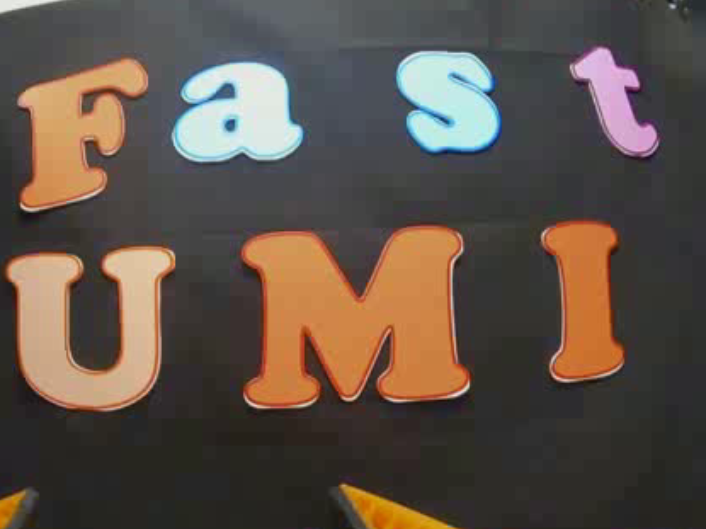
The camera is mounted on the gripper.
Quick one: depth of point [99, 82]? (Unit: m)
Looks like 0.916m.
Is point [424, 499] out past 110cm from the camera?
no
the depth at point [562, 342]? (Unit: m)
It's about 0.887m away.
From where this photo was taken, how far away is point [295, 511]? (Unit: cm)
Point [295, 511] sits about 73.9cm away.
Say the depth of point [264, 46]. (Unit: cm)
98.6cm or so.
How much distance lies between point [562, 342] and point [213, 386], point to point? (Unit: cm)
That's roughly 57.1cm.
